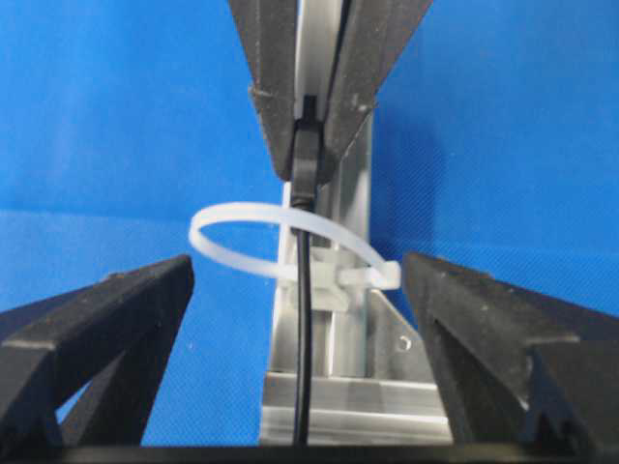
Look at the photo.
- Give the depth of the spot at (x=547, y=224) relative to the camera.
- 24cm
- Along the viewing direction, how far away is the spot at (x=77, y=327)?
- 9cm
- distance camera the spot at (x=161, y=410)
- 21cm
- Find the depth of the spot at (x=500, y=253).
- 24cm
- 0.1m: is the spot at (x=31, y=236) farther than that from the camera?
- Yes
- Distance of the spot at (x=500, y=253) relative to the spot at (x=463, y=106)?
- 7cm
